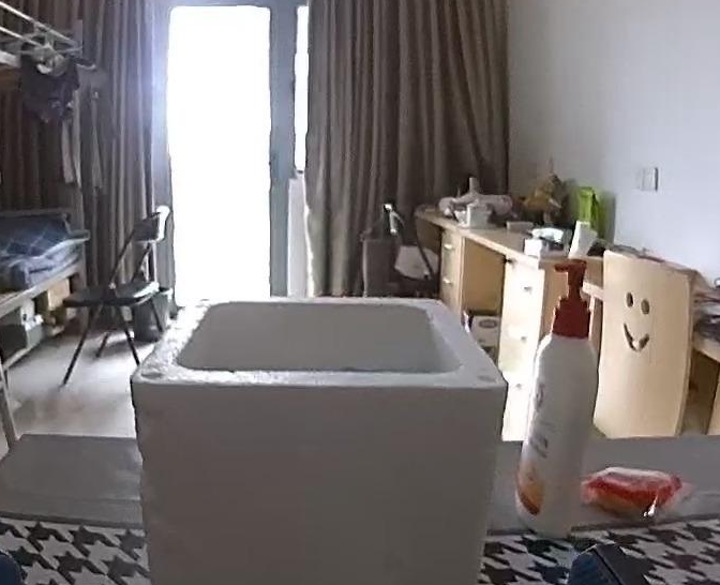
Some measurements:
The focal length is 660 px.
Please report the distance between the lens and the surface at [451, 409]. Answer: Estimated at 28.7cm.
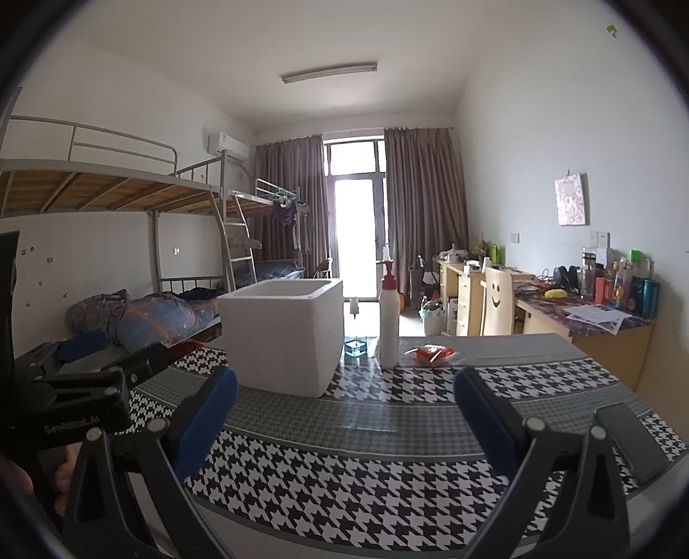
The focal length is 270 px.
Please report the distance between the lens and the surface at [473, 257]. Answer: Estimated at 270.3cm.
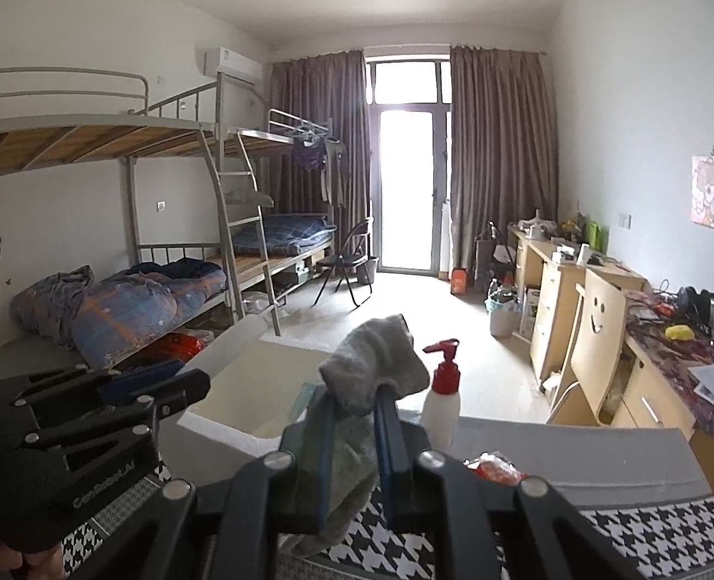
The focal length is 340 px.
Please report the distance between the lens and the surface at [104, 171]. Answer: Estimated at 183.4cm.
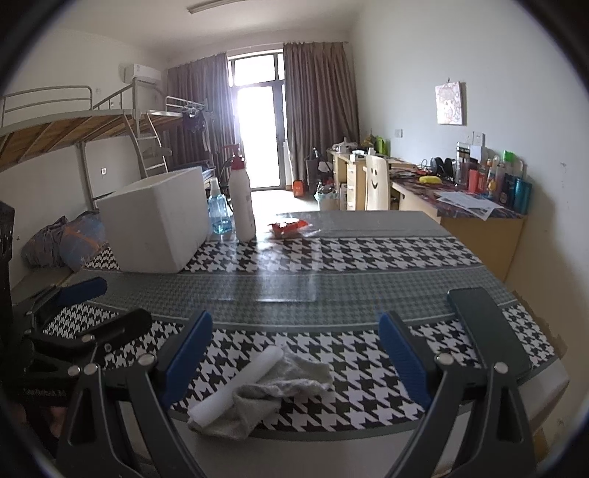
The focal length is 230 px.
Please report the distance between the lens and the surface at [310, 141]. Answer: Estimated at 340.6cm.
